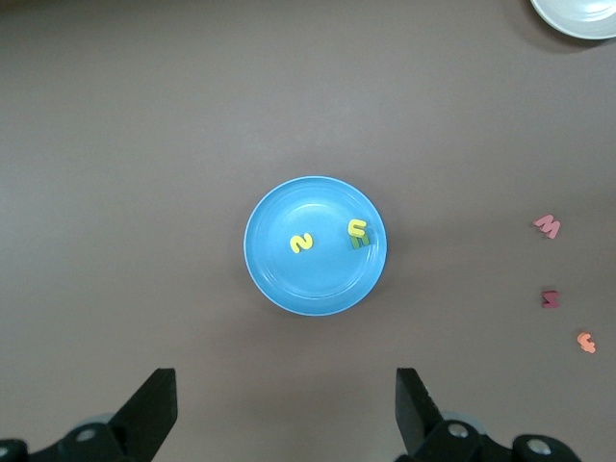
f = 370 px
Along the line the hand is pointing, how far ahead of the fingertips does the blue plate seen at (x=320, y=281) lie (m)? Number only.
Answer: 0.376
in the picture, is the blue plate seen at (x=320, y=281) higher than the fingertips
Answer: yes
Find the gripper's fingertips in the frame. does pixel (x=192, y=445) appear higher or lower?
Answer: lower
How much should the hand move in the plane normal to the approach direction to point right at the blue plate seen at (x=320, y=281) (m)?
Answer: 0.023 to the right / 0.038 down
